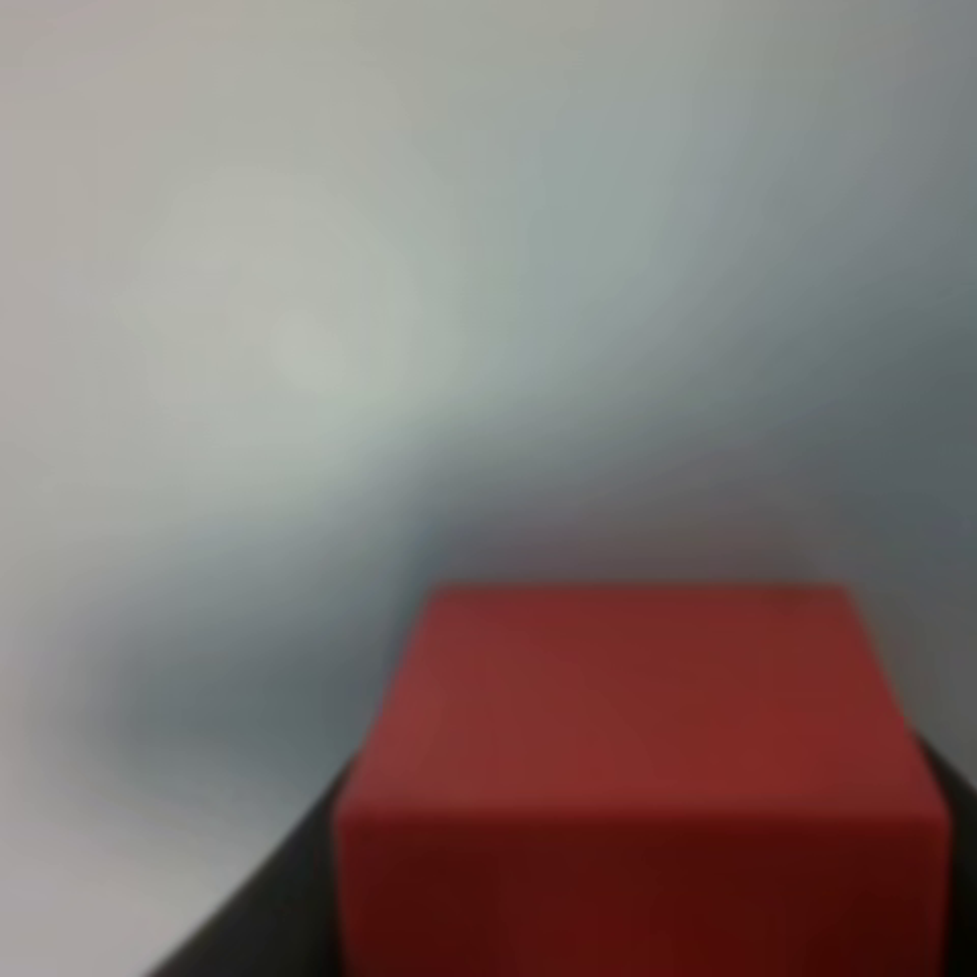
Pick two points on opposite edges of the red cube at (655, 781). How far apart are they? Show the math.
Real span ≈ 4.3 cm
Edge pixels: (349, 781), (935, 781)
Span in the image = 935 − 349 = 586 px
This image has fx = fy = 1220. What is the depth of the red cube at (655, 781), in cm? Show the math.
Depth = focal length × real span ÷ span in the image = 1220 × 4.3 ÷ 586 = 9.0 cm
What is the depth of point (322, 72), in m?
0.106
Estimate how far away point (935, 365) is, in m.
0.110
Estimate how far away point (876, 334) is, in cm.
11.0
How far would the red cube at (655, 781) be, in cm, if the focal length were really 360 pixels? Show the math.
Depth = focal length × real span ÷ span in the image = 360 × 4.3 ÷ 586 = 2.6 cm
